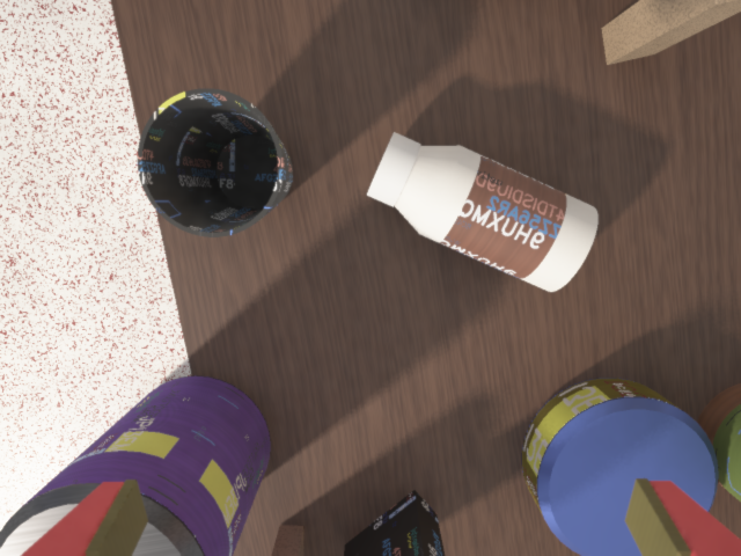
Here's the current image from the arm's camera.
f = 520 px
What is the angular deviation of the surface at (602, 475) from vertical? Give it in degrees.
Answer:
90
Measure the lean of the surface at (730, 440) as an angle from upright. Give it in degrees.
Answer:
0
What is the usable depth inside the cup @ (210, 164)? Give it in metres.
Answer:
0.068
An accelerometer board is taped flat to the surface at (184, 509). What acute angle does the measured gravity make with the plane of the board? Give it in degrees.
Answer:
0
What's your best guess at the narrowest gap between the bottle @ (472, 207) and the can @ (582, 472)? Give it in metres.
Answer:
0.056
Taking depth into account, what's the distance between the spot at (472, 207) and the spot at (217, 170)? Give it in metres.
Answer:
0.124
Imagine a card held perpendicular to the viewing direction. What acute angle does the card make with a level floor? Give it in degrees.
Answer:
9
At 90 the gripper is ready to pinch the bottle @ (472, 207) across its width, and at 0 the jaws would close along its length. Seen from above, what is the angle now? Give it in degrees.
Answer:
25
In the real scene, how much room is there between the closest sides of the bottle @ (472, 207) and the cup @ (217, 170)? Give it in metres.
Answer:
0.034
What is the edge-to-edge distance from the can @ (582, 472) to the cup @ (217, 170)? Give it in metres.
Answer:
0.164
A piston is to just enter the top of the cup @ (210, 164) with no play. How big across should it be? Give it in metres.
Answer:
0.048
